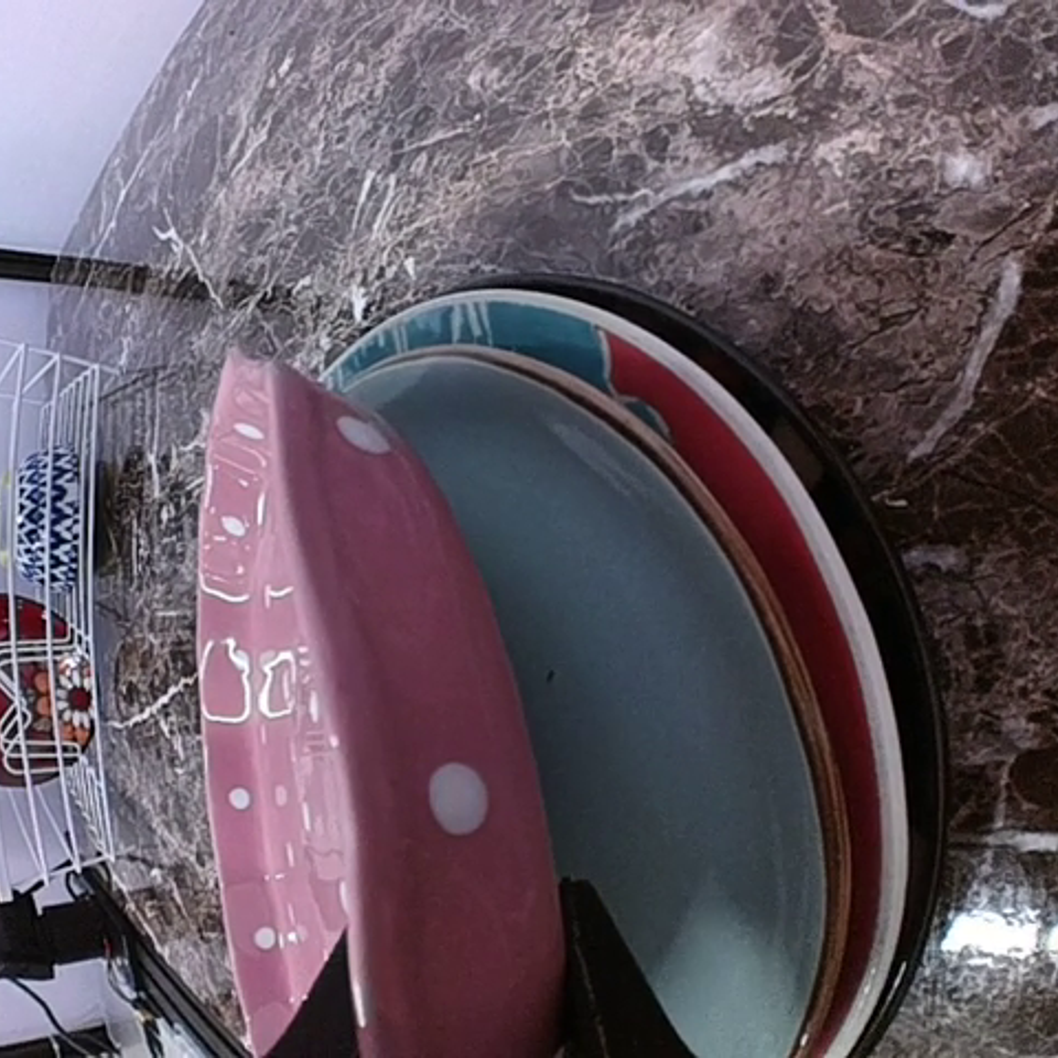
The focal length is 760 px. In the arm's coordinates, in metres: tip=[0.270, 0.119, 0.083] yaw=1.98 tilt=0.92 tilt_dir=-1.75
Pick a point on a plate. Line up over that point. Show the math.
Plate: at (664, 732)
Where the gripper would land: (755, 780)
Error right in the image: about 0.013 m (measured in the arm's xy plane; from this camera angle, the point appears left of the landing spot)
Error up in the image: about 0.024 m
Image right, in the arm's axes = (cos(yaw), sin(yaw)) = (cos(1.98), sin(1.98)) = (-0.398, 0.917)
Image up, in the arm's axes = (-sin(yaw), cos(yaw)) = (-0.917, -0.398)
Move = error right * image right + error up * image up = 0.013 * (-0.398, 0.917) + 0.024 * (-0.917, -0.398) = (-0.027, 0.002) m
Target = tip + move = (0.270, 0.119) + (-0.027, 0.002) = (0.243, 0.121) m
Distance to move = sqrt((-0.027)^2 + 0.002^2) = 0.027 m
Lined up already (within 0.02 m)? 0.027 >= 0.02, so no
